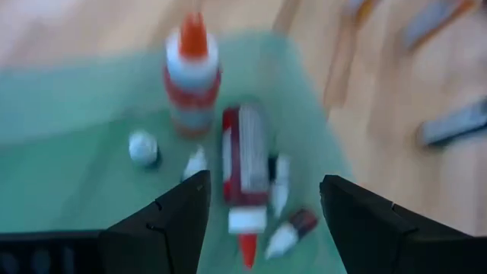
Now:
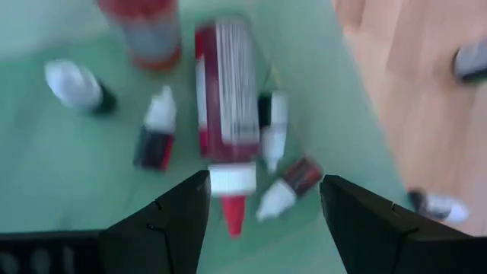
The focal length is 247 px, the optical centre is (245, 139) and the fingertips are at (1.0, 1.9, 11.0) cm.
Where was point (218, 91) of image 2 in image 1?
[239, 153]
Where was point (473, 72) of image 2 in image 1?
[437, 140]
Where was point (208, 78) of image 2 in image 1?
[232, 144]
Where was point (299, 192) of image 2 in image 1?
[300, 234]
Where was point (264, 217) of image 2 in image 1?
[272, 253]
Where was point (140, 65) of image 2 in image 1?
[183, 132]
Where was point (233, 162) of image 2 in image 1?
[249, 206]
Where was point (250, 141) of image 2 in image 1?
[262, 191]
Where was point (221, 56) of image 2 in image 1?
[241, 129]
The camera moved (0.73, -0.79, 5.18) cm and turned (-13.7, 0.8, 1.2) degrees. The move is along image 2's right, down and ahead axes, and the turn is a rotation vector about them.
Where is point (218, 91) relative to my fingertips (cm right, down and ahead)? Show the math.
Same point in image 1: (239, 153)
Lens distortion: small
Without the rotation = (239, 153) rotated by (13.7, -0.8, -1.2) degrees = (235, 94)
Parallax in x = 235 - 218 = 17 px
Pixels from centre = 235 - 245 = -10 px
Depth = (focal length × move right - pixels from centre × move ahead) / parallax = (247 × 0.73 - (-10) × 5.18) / 17 = (180.31 - (-51.8)) / 17 = 232.11 / 17 = 13.7 cm
Right of the camera = (x - centre x) × depth / focal length = (218 - 245) × 13.7 / 247 = -1.5 cm
Down from the camera = (y - centre y) × depth / focal length = (91 - 139) × 13.7 / 247 = -2.7 cm
Offset = (right, down, depth) - fingertips = (-1.5, -2.7, 13.7) - (1.0, 1.9, 11.0) = (-2.5, -4.6, 2.7) cm
If I closed now, would that point be between the fingertips? no
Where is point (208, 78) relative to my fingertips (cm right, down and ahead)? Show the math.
Same point in image 1: (232, 144)
Lens distortion: small
Without the rotation = (232, 144) rotated by (13.7, -0.8, -1.2) degrees = (228, 84)
Parallax in x = 228 - 208 = 20 px
Pixels from centre = 228 - 245 = -17 px
Depth = (focal length × move right - pixels from centre × move ahead) / parallax = (247 × 0.73 - (-17) × 5.18) / 20 = (180.31 - (-88.06)) / 20 = 268.37 / 20 = 13.4 cm
Right of the camera = (x - centre x) × depth / focal length = (208 - 245) × 13.4 / 247 = -2.0 cm
Down from the camera = (y - centre y) × depth / focal length = (78 - 139) × 13.4 / 247 = -3.3 cm
Offset = (right, down, depth) - fingertips = (-2.0, -3.3, 13.4) - (1.0, 1.9, 11.0) = (-3.0, -5.2, 2.4) cm
If I closed now, would that point be between the fingertips? no
